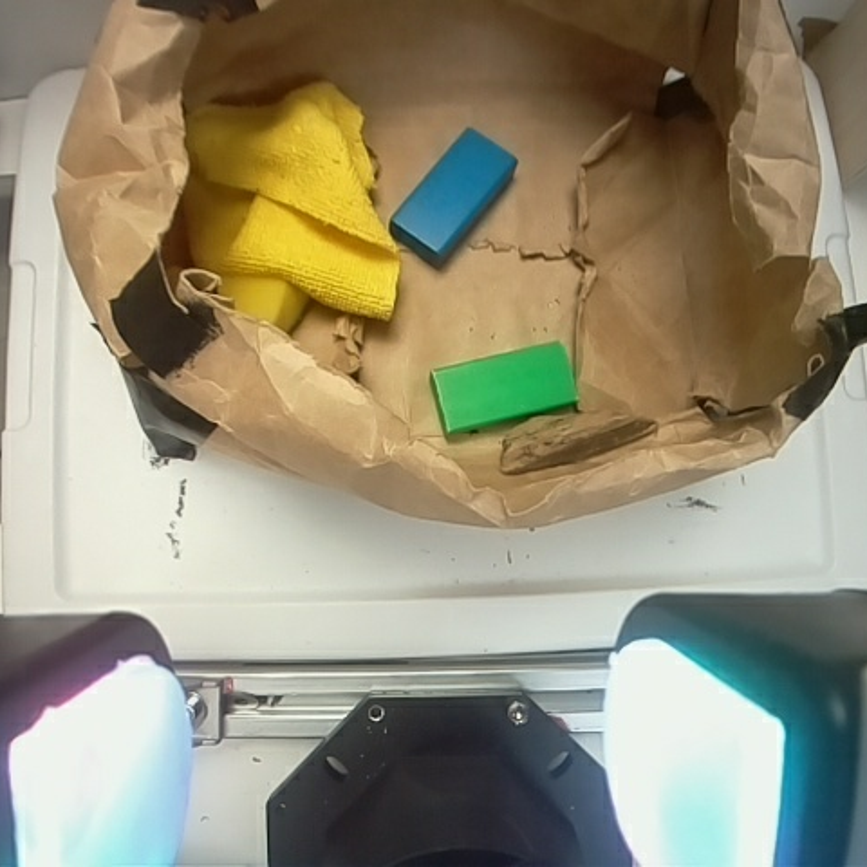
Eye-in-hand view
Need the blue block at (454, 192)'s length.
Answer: About 6.4 cm, I think.
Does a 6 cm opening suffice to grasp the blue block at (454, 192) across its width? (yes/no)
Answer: yes
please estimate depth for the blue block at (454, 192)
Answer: Approximately 27.0 cm.
